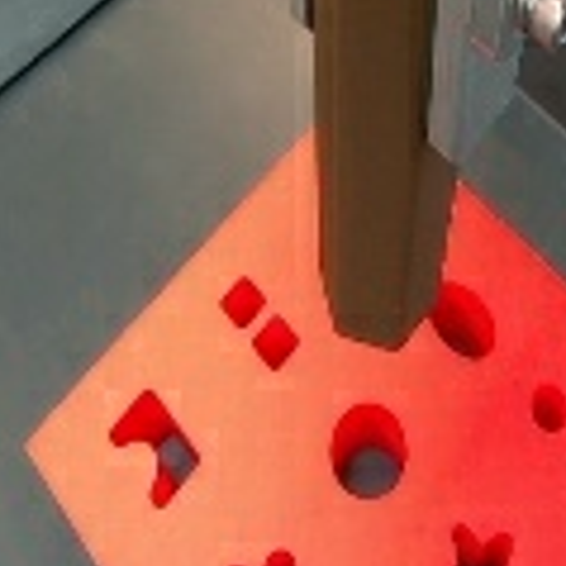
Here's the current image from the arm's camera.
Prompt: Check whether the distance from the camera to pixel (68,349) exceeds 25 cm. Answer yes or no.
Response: Yes

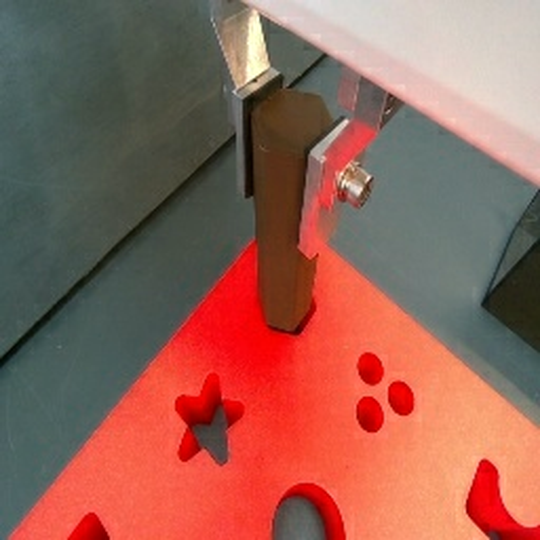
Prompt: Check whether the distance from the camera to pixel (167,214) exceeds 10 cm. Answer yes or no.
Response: Yes

